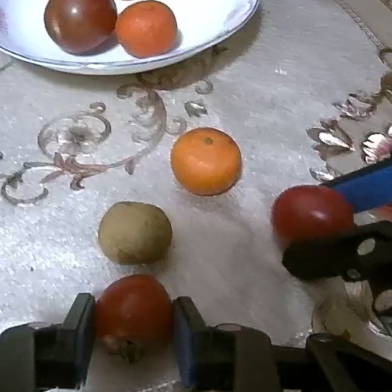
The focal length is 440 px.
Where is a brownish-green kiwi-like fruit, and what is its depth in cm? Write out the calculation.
Position in the image: (134, 232)
Edge pixels: (97, 233), (172, 233)
Size in pixels = 172 − 97 = 75 px
Physical size ≈ 3.0 cm
Distance = focal length × physical size ÷ size in pixels = 440 × 3.0 ÷ 75 = 17.6 cm
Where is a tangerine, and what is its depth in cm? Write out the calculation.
Position in the image: (205, 162)
Edge pixels: (169, 161), (242, 161)
Size in pixels = 242 − 169 = 73 px
Physical size ≈ 3.2 cm
Distance = focal length × physical size ÷ size in pixels = 440 × 3.2 ÷ 73 = 19.3 cm
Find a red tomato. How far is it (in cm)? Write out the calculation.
Position in the image: (133, 312)
Edge pixels: (114, 282), (151, 349)
Size in pixels = √((151 − 114)² + (349 − 282)²) = 77 px
Physical size ≈ 2.6 cm
Distance = focal length × physical size ÷ size in pixels = 440 × 2.6 ÷ 77 = 14.9 cm
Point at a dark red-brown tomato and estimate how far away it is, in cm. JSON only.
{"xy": [80, 17], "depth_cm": 22.1}
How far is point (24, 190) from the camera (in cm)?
20.4
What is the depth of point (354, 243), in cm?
13.4
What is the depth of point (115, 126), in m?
0.224
